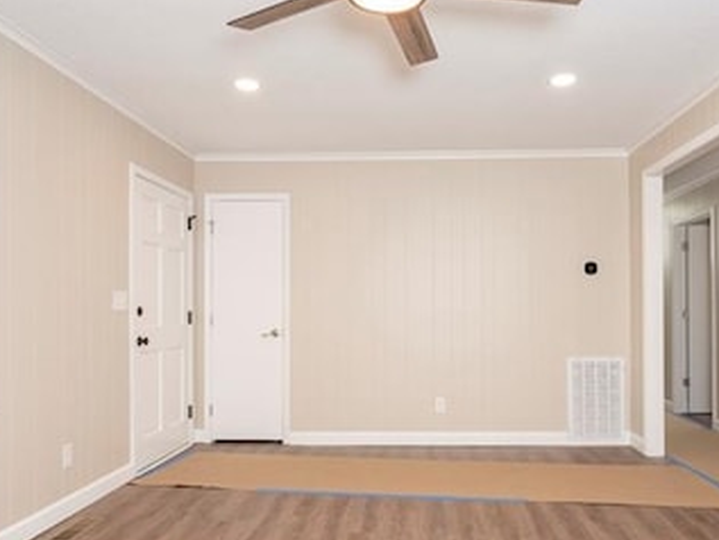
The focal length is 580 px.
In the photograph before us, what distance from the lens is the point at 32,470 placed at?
10.4 feet

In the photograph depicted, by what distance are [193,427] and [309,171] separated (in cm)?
243

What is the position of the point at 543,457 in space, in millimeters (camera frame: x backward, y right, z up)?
(-4315, 1480, -1496)

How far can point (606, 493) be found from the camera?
338cm

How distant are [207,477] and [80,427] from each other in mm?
924

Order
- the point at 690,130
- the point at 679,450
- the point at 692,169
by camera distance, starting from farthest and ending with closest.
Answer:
the point at 692,169, the point at 679,450, the point at 690,130

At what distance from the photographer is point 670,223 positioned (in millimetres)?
6208

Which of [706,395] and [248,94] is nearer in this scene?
[248,94]

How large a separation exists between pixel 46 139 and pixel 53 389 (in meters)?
1.35

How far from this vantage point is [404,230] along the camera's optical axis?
16.6 feet

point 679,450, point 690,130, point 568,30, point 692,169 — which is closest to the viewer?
point 568,30

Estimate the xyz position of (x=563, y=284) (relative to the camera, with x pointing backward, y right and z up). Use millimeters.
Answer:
(-4810, 1800, -137)

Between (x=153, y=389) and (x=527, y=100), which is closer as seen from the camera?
(x=527, y=100)

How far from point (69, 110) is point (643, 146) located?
13.1 ft

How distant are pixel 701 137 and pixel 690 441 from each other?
2735 mm

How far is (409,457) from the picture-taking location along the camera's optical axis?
4.49 meters

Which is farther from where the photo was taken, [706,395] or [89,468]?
[706,395]

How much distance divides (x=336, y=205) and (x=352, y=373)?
147 centimetres

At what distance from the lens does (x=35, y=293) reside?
3.27m

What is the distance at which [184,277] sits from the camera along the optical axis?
5.09 metres

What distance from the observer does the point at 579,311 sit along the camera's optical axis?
15.6 ft

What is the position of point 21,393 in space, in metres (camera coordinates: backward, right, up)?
(-3.12, -1.66, -0.64)

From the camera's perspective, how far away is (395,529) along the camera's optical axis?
297cm
